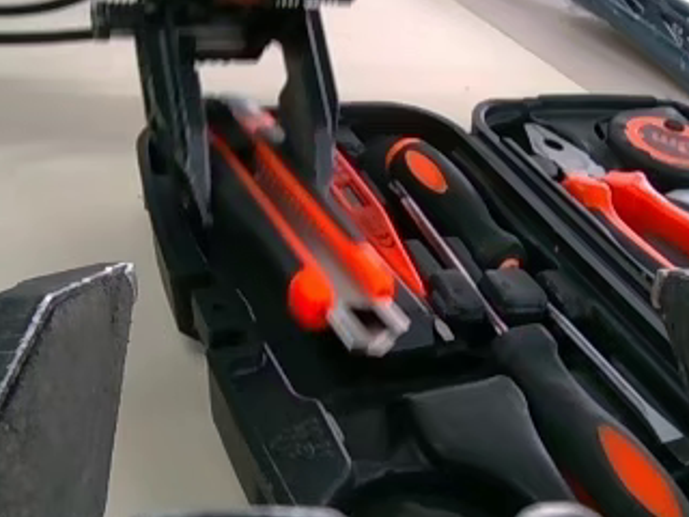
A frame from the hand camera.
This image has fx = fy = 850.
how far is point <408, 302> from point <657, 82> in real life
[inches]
~14.0 in
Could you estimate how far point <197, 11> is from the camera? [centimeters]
~28.4 cm
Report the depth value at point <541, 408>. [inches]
~9.2 in
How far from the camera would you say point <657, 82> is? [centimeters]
~54.0 cm
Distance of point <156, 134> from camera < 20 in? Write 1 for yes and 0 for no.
1
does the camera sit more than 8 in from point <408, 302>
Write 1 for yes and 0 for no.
1
